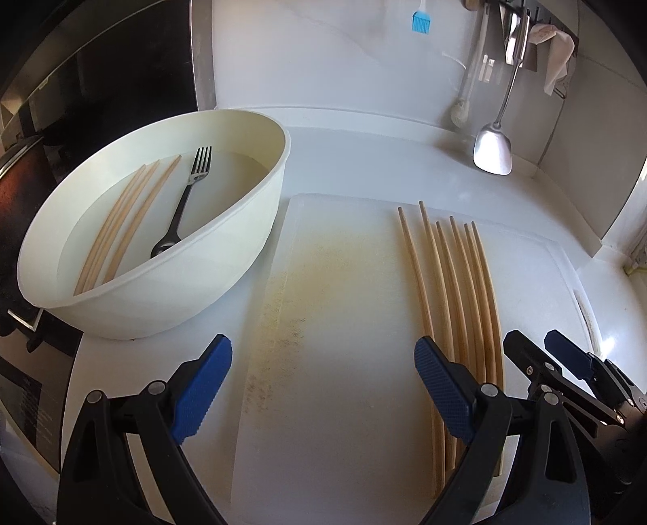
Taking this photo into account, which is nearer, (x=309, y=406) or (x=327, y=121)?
(x=309, y=406)

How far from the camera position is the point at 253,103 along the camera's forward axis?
14.51 inches

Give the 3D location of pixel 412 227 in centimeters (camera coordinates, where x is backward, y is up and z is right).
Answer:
(-21.8, 3.9, 8.2)

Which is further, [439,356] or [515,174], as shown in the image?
[515,174]

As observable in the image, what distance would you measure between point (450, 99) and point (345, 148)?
0.25 meters

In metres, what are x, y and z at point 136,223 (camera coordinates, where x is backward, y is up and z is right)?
(-0.183, 0.044, -0.177)

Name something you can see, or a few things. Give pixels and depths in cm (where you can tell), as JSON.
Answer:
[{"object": "dark fork", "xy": [183, 201], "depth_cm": 19.7}, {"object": "cream bowl", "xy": [242, 210], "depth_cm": 12.3}, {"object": "dark appliance", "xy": [81, 81]}, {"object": "white cutting board", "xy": [343, 303], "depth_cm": 16.5}]

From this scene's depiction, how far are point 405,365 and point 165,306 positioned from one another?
14.5 cm

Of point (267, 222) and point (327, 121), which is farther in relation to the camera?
point (327, 121)

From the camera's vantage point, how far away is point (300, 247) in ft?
0.64

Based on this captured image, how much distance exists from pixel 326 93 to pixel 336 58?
71 millimetres

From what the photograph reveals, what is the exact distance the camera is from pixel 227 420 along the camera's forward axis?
11.7cm

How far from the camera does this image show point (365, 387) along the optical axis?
13.0cm

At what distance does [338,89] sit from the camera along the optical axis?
35.2 cm

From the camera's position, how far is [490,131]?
31.4cm

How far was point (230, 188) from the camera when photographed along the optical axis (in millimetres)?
220

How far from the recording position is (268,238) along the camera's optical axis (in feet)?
0.67
